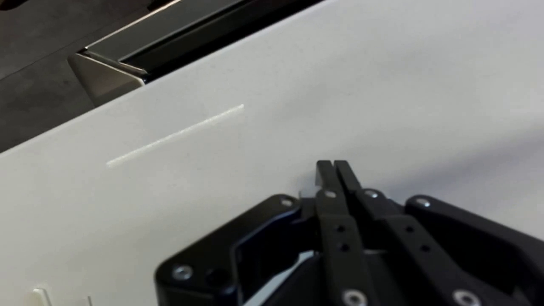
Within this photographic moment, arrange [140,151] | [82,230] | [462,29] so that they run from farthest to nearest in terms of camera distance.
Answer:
[82,230] > [140,151] > [462,29]

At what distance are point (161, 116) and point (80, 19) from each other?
1.07 m

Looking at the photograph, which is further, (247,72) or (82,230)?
(82,230)

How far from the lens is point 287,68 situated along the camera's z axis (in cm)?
17.6

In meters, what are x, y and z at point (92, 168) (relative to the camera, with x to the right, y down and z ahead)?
(-0.116, 0.009, 0.200)

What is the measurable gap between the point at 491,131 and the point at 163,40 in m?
0.22

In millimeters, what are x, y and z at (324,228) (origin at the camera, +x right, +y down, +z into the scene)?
(16, 23, 98)

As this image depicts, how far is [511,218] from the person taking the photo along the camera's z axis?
20.7cm

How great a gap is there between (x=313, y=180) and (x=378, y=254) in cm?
10.5

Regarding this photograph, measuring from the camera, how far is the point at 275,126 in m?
0.19

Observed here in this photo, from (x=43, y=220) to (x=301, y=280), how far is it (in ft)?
0.69

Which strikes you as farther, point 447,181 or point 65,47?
point 65,47

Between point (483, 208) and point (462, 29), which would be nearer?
point (462, 29)

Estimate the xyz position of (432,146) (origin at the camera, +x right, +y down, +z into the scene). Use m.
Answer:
(0.097, -0.005, 0.190)

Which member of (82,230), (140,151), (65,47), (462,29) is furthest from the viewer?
(65,47)

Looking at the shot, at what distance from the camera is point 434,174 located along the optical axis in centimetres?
19.7

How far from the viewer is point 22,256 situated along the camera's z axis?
226 millimetres

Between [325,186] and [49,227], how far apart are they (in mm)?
199

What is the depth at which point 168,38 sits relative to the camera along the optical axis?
0.22m

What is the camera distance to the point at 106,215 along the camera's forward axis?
213 millimetres

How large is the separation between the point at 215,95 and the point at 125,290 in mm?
167

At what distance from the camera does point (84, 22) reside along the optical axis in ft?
3.30

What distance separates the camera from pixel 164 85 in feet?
0.59
